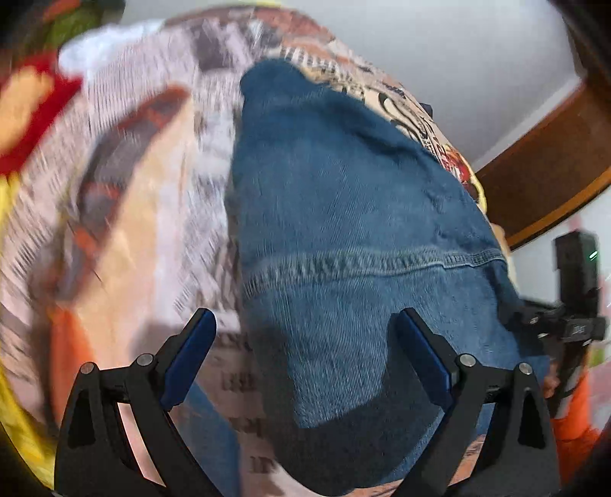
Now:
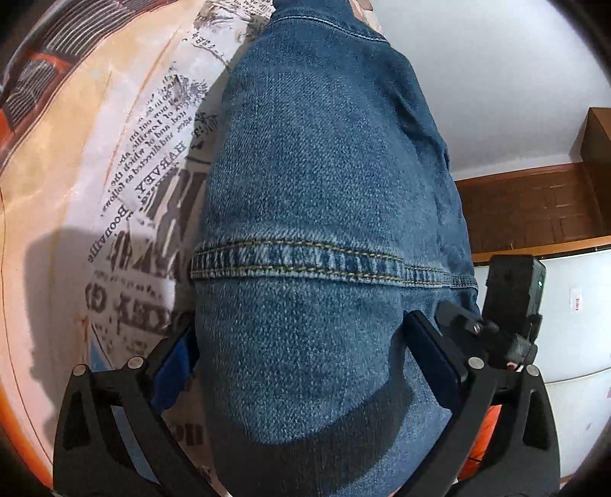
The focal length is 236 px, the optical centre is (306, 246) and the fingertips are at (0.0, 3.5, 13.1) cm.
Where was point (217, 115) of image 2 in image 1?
[230, 199]
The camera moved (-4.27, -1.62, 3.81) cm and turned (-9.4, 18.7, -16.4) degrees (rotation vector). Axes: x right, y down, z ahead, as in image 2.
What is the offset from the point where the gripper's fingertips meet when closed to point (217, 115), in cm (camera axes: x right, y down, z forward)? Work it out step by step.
Match in image 1: (230, 199)
Lens distortion: too large to triangulate
Estimated depth ≈ 11.1 cm
Right of the camera ≈ -5.1 cm
Down from the camera ≈ -7.4 cm
Offset = (right, down, depth) − fingertips = (-5.1, -7.4, 11.1) − (0.0, 3.5, 13.1) = (-5.1, -10.9, -2.0) cm
If I closed now, would that point be between the fingertips? no
